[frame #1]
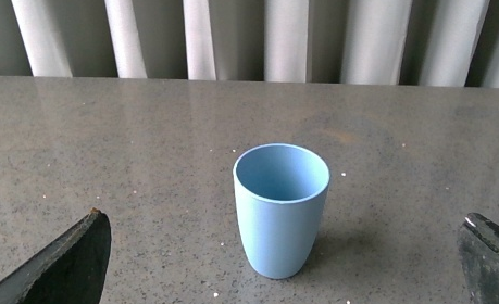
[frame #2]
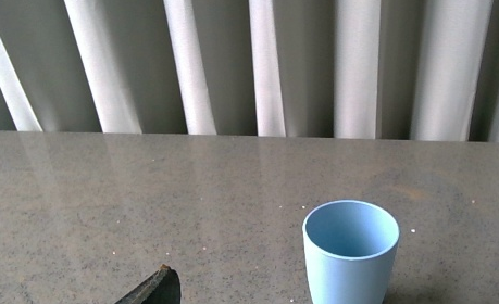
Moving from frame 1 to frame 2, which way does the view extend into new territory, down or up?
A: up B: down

A

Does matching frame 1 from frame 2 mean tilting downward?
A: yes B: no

A

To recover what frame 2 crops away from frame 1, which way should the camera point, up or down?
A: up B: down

B

